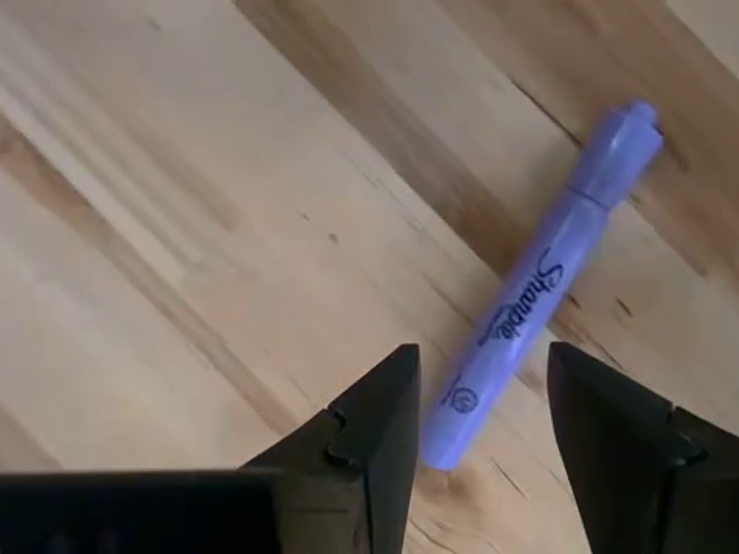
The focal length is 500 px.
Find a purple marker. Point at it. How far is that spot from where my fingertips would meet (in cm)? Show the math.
Where the fingertips would meet: at (490, 363), depth ≈ 10.9 cm
Purple marker: at (539, 293), depth ≈ 14.2 cm
Forward = object depth - fingertip depth = 14.2 - 10.9 = 3.3 cm
Right of the fingertips ≈ 1.7 cm
Down from the fingertips ≈ -1.4 cm
Total distance = √(forward² + right² + down²) = √(3.3² + 1.7² + (-1.4)²) = 4.0 cm
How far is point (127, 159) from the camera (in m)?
0.173
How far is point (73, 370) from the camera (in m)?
0.192
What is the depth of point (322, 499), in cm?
4.6
